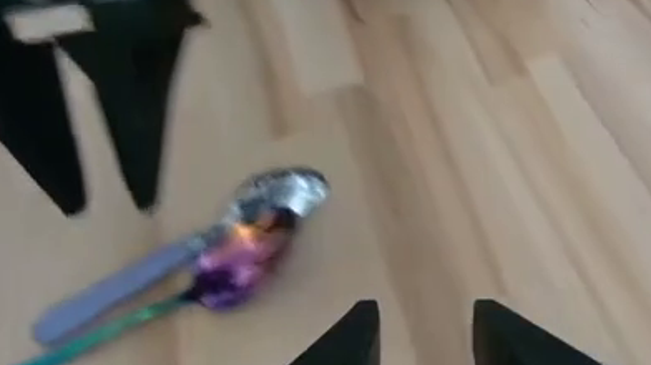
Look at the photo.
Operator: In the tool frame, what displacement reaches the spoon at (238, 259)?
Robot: left 8.0 centimeters, down 5.0 centimeters, forward 14.2 centimeters
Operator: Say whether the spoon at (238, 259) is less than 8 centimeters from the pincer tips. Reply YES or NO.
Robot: NO
